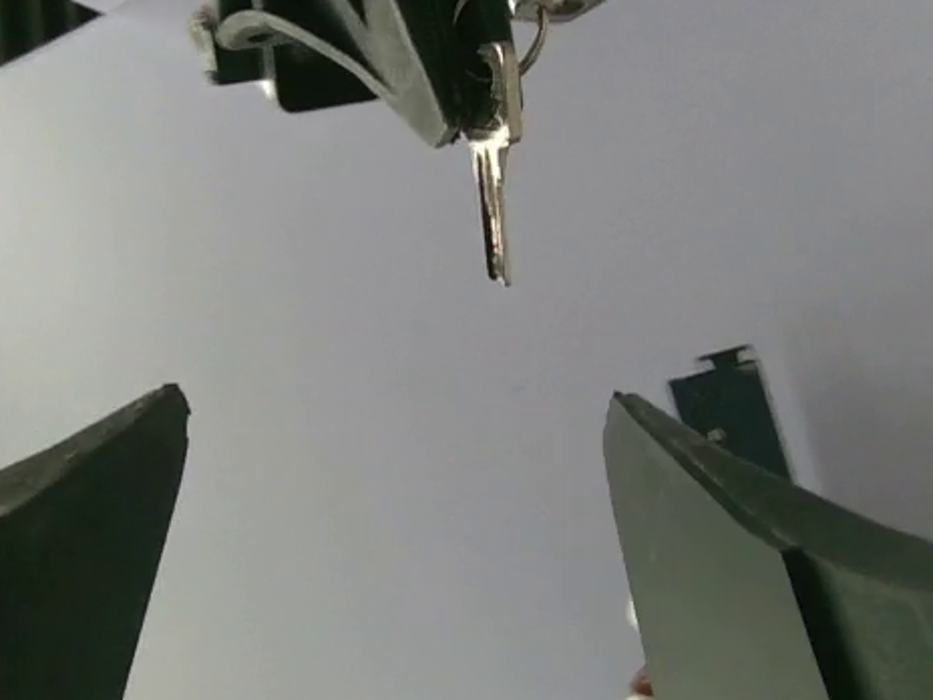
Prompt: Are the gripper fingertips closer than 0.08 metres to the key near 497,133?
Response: yes

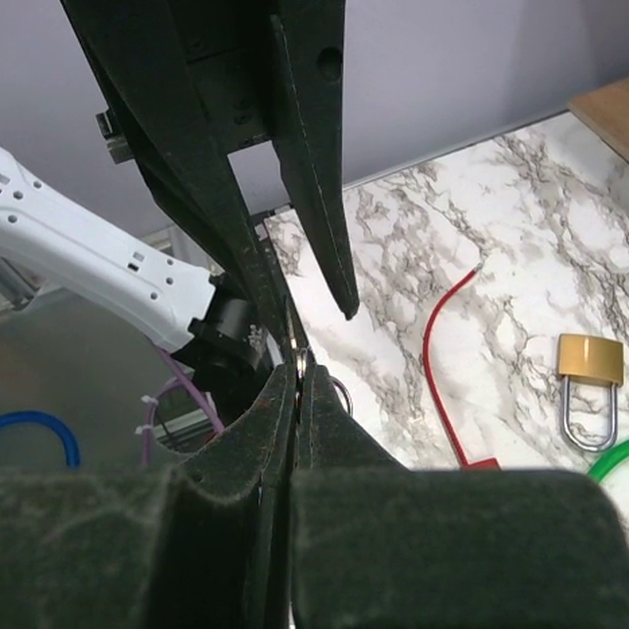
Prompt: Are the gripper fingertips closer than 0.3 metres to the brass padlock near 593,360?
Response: no

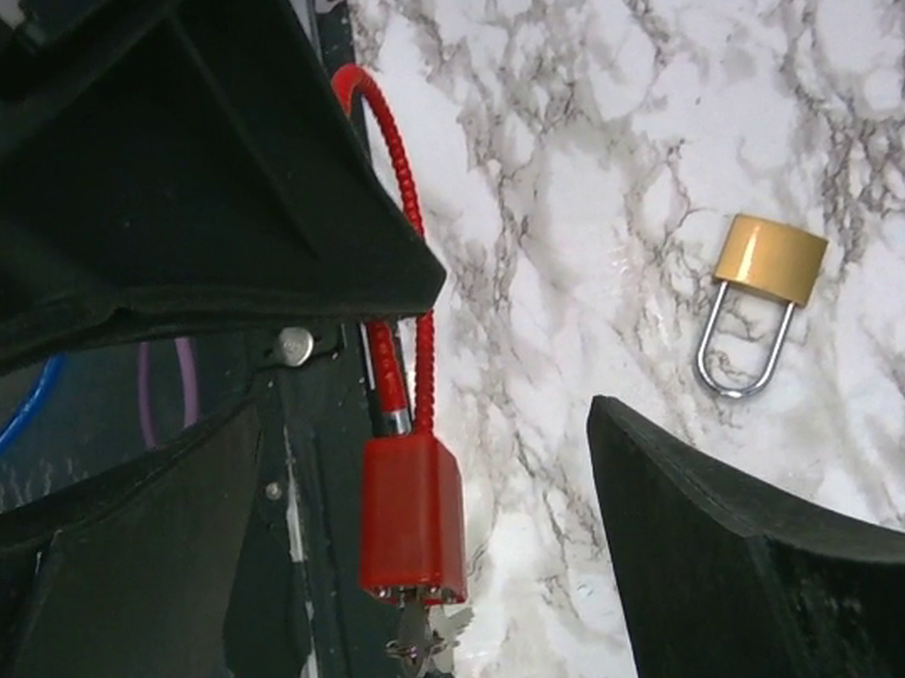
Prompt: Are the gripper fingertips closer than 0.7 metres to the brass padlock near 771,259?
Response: yes

